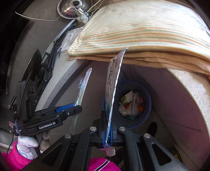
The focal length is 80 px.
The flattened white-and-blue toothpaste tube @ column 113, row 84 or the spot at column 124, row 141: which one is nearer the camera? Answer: the spot at column 124, row 141
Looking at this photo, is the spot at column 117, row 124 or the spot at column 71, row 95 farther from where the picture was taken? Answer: the spot at column 71, row 95
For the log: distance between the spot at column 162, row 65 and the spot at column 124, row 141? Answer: 11.8 centimetres
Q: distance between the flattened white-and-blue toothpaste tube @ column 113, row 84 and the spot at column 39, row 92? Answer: 43.3 centimetres
